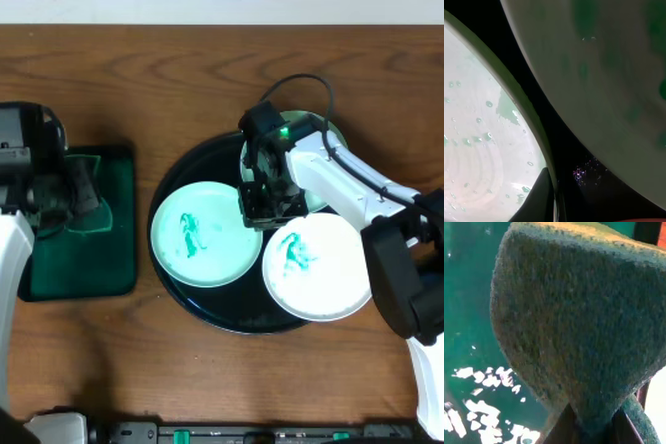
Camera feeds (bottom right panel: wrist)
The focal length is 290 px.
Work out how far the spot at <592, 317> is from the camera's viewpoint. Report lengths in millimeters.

About 78 millimeters

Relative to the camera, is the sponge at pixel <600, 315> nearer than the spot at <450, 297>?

Yes

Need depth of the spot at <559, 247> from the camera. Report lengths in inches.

About 3.0 inches

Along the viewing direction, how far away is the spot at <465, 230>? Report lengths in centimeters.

About 23.2 centimeters

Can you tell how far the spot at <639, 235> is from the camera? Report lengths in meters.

About 0.233 meters

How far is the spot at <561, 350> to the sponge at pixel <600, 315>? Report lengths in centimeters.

About 1.6 centimeters

